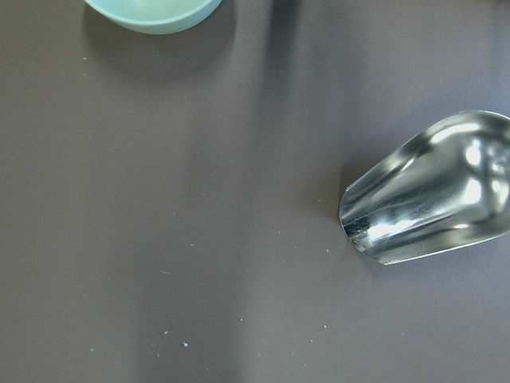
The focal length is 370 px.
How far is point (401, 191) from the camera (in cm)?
29.4
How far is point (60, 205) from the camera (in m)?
0.314
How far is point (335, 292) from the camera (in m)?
0.307
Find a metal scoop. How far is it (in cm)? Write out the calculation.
Location: (429, 196)
Edge pixels: (416, 135), (443, 251)
Apparent size = sqrt((443 - 416)^2 + (251 - 135)^2) = 119 px
True size ≈ 9.5 cm
Distance from the camera = focal length * true size / apparent size = 370 * 9.5 / 119 = 29.5 cm
